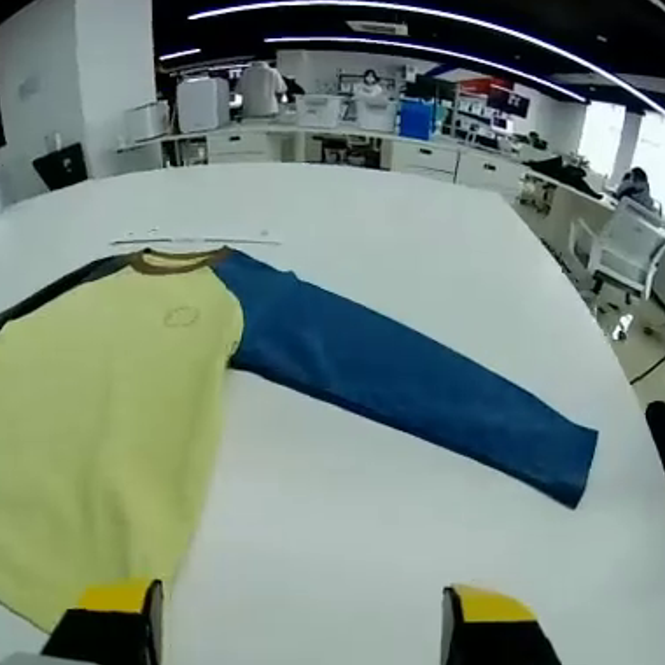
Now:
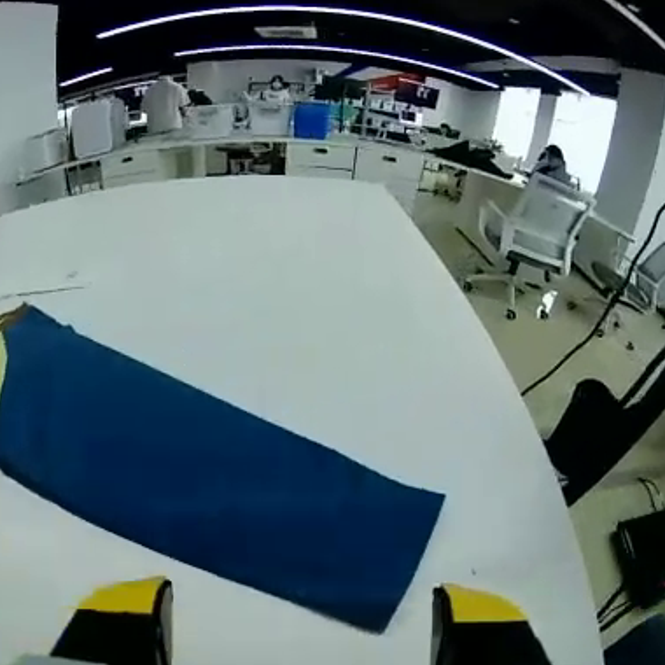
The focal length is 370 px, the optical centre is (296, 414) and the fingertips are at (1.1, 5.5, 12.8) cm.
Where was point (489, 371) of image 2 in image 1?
[607, 361]
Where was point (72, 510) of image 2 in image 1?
[352, 410]
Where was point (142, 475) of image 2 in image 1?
[409, 389]
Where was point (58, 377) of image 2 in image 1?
[300, 309]
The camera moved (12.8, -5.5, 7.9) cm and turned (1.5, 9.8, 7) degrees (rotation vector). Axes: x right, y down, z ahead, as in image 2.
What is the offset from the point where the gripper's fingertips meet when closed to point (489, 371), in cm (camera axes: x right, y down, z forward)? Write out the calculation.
In image 1: (607, 361)
Lens distortion: too large to triangulate
Depth: about 29.2 cm
Right of the camera: about 16.9 cm
Down from the camera: about -3.8 cm
Offset = (right, down, depth) - fingertips = (16.9, -3.8, 29.2) - (1.1, 5.5, 12.8) = (15.8, -9.3, 16.4) cm
Would closing now pinch that exact spot? no
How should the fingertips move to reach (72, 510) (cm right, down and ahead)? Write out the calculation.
In image 1: (352, 410)
Lens distortion: too large to triangulate
Depth: about 18.5 cm
Right of the camera: about -13.2 cm
Down from the camera: about 5.7 cm
Offset = (right, down, depth) - fingertips = (-13.2, 5.7, 18.5) - (1.1, 5.5, 12.8) = (-14.3, 0.2, 5.7) cm
Would closing now pinch that exact spot? no
